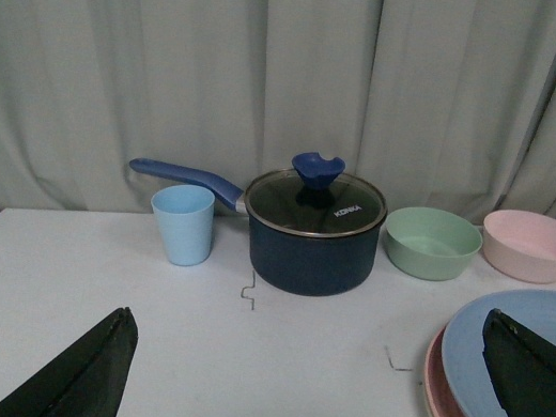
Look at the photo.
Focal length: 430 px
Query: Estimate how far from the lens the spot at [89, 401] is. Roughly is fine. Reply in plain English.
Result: 8 centimeters, roughly.
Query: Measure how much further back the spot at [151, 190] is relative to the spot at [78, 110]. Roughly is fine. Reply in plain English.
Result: Depth difference is 8 centimeters.
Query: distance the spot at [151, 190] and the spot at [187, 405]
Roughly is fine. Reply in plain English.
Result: Roughly 34 centimeters.
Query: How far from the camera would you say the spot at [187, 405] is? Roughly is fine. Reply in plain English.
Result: The camera is 36 centimeters from the spot at [187, 405].
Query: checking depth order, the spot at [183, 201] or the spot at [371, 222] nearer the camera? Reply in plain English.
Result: I'd say the spot at [371, 222].
